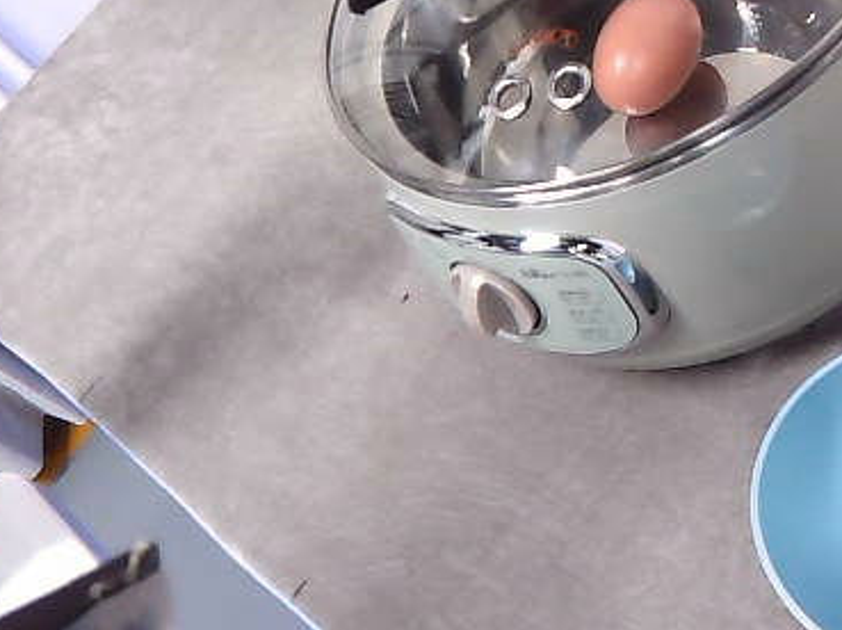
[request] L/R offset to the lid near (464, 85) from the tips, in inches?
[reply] My estimate is 1.2 inches to the left.
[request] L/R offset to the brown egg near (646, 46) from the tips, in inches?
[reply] My estimate is 1.9 inches to the right.
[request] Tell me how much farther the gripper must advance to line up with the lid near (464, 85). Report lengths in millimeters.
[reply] 374 millimeters more.
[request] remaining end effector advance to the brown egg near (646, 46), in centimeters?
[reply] I'd say 32.7 centimeters.
